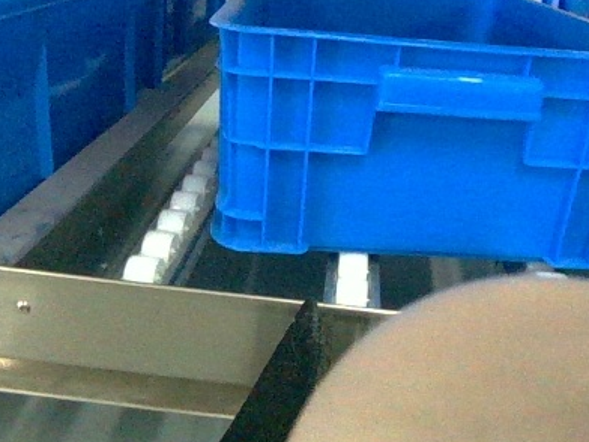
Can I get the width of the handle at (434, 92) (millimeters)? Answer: 28 mm
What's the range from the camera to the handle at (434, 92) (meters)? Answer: 0.383 m
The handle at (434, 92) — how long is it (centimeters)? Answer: 10.2 cm
